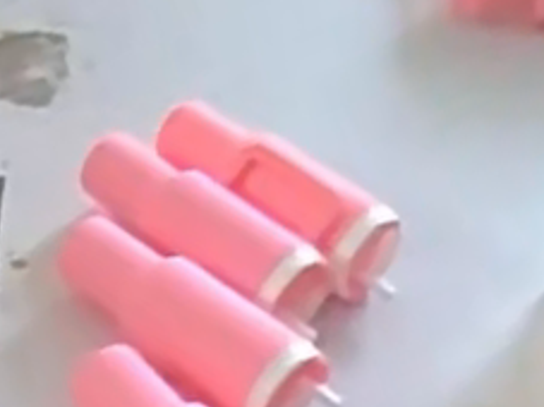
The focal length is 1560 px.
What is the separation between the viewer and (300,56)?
0.567 meters

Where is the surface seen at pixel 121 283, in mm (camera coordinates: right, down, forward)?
(-42, 22, 434)

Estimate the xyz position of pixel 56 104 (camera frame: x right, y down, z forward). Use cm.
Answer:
(-7.3, -3.4, 52.6)

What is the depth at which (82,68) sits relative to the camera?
54.1cm

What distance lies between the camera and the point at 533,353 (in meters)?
0.462

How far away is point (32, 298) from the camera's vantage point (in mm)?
448

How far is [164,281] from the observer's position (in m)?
0.424

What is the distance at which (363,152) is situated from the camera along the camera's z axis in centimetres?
53.1

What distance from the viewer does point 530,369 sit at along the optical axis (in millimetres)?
456

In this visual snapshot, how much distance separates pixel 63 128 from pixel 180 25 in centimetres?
6.9

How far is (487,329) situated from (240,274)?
80 mm

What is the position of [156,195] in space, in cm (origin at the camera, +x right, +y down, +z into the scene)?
(-3.4, -0.3, 46.2)

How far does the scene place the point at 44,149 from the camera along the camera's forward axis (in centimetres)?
50.2

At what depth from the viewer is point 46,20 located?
55.7cm
